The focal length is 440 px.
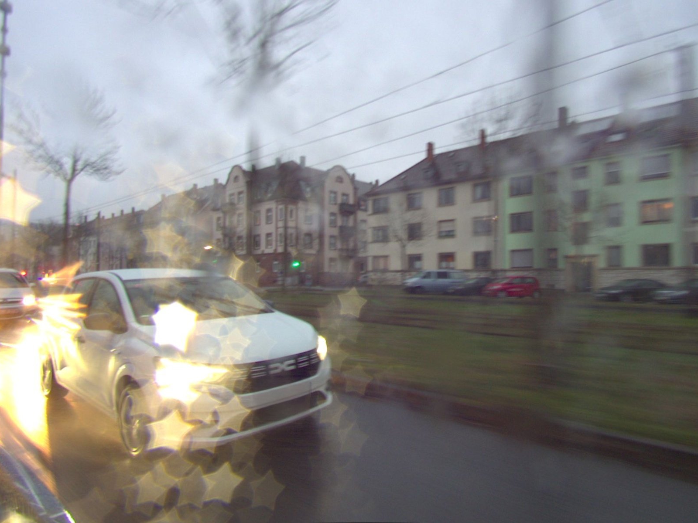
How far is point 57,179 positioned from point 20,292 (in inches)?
335

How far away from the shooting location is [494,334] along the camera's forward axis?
348 inches

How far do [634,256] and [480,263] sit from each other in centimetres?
1257

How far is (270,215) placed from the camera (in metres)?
62.2

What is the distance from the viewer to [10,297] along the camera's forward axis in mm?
13148

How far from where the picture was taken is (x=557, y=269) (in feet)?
114

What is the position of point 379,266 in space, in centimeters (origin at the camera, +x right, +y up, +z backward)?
(348, -48, -4827)

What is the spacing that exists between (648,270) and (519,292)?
37.6 feet

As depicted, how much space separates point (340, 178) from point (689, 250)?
186 ft

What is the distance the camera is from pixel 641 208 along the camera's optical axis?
3090 centimetres

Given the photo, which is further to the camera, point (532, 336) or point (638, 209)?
point (638, 209)

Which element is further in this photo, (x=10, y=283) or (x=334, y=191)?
(x=334, y=191)

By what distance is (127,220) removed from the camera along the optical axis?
4432 cm

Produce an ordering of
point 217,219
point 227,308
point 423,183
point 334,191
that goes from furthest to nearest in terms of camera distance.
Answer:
point 217,219 → point 334,191 → point 423,183 → point 227,308

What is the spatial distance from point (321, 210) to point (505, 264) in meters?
32.5

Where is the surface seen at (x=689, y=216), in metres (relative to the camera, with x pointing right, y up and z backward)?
(10.50, 1.34, -12.92)

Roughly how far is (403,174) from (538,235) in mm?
18312

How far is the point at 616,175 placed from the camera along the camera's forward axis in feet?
104

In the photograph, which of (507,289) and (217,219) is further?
(217,219)

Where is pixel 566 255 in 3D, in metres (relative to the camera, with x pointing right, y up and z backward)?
(17.55, 0.45, -34.27)

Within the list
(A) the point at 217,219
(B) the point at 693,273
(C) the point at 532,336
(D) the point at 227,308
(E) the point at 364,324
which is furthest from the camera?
(A) the point at 217,219

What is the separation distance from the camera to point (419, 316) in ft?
42.9

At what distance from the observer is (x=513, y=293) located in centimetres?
2688
